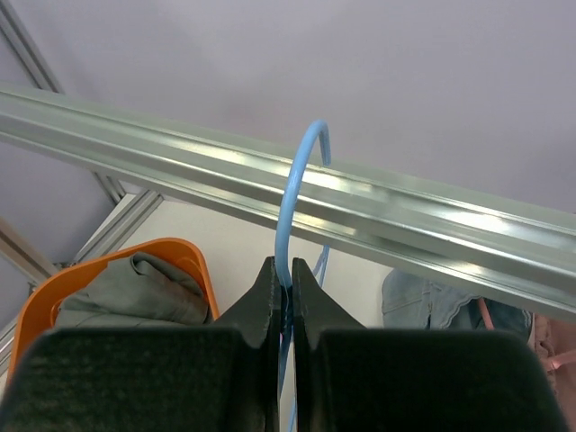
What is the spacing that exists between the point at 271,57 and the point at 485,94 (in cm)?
29.9

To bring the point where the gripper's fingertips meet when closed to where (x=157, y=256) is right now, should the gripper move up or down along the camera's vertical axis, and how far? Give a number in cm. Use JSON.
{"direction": "down", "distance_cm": 4.1}

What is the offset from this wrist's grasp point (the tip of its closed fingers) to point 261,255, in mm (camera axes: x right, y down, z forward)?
(-62, 55, 602)

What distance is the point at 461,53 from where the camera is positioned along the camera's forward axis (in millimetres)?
434

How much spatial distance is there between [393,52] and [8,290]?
767 mm

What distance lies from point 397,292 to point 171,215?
0.565 m

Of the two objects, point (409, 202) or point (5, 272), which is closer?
point (409, 202)

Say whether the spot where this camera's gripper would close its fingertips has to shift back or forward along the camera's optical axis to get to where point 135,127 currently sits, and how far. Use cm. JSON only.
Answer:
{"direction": "forward", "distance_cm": 4.8}

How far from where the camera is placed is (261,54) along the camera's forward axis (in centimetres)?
51.1

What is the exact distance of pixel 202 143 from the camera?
0.185 metres

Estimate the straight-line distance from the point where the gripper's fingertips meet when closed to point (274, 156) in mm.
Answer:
56

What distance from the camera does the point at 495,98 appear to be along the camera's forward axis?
1.516 ft

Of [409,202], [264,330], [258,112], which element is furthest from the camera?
[258,112]

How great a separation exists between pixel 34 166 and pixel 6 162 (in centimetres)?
5.5

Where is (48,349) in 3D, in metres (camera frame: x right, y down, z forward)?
(-0.023, 0.012, 0.033)

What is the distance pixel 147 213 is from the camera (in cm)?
85.0

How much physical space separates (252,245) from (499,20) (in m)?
0.570

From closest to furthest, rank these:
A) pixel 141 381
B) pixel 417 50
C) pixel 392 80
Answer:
1. pixel 141 381
2. pixel 417 50
3. pixel 392 80

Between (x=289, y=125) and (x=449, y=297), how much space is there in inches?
16.67

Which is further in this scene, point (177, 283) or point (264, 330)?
point (177, 283)

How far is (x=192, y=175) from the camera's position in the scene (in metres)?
0.178

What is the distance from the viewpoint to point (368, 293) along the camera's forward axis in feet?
2.205

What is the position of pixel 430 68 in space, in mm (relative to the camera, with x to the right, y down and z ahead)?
(182, -198, 458)

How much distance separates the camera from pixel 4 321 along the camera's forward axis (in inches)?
25.92

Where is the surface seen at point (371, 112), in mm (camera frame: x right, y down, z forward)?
(120, -162, 532)

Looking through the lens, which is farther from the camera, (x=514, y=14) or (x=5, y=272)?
(x=5, y=272)

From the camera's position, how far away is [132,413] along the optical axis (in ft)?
0.097
